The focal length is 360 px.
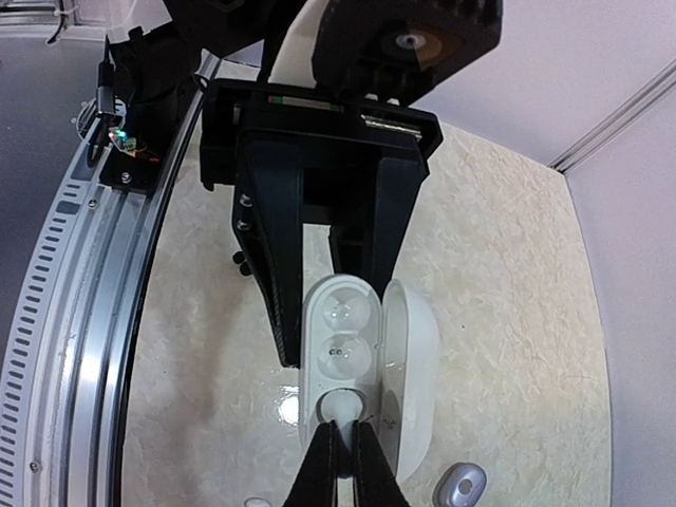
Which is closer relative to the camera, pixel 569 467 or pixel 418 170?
pixel 418 170

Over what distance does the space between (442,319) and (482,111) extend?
42.4cm

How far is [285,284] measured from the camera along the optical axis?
11.6 cm

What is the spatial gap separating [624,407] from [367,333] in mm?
643

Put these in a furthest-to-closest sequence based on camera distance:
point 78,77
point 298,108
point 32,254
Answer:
point 78,77 → point 32,254 → point 298,108

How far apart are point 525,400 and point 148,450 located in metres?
0.446

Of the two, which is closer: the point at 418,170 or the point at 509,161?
the point at 418,170

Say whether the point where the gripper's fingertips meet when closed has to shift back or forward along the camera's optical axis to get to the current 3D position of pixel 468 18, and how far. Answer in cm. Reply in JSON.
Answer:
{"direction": "back", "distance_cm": 3.0}

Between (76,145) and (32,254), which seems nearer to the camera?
(32,254)

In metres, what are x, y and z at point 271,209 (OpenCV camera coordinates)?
(-0.022, -0.014, 0.115)

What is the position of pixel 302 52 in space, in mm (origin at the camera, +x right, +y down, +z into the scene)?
(-13, -72, 115)

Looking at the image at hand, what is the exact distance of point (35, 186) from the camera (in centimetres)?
30.4

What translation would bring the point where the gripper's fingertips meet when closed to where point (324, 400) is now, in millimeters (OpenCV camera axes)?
(-6, -9, 8)

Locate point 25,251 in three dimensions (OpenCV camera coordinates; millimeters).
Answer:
(-327, -1, 277)

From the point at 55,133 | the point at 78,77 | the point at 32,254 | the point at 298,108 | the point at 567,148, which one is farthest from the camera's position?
the point at 567,148

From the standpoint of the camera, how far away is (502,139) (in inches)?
26.54

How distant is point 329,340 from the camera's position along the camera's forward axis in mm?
106

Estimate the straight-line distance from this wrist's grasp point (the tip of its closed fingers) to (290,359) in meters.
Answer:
0.034

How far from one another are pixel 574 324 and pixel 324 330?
560 millimetres

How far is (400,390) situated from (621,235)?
0.679 meters

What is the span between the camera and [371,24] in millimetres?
70

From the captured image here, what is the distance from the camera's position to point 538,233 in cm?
54.8

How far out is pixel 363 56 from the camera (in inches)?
3.24

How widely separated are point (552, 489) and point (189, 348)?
19.91 inches

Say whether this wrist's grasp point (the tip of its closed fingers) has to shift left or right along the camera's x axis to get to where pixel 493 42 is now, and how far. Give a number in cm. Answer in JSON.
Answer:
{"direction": "right", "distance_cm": 3.5}

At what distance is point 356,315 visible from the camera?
107 millimetres

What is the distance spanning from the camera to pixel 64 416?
0.238 metres
